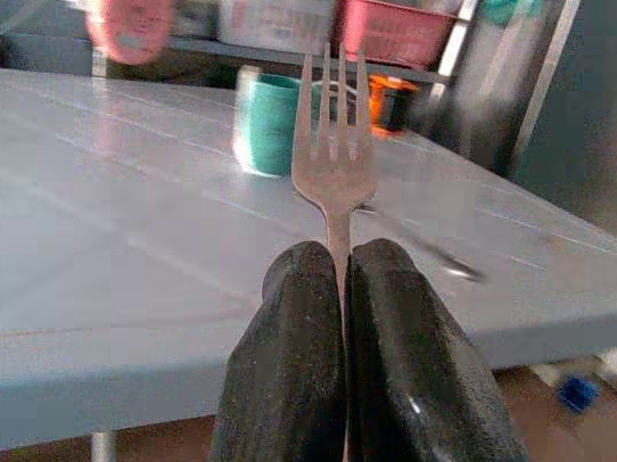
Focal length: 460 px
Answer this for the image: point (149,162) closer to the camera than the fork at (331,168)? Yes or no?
no
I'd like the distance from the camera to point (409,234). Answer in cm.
The camera is 41.4 cm from point (409,234).
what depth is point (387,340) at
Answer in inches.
Around 2.5 in.
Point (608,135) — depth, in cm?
The camera is 89.8 cm from point (608,135).
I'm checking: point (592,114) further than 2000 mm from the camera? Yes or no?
no
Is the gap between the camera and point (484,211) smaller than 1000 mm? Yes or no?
yes
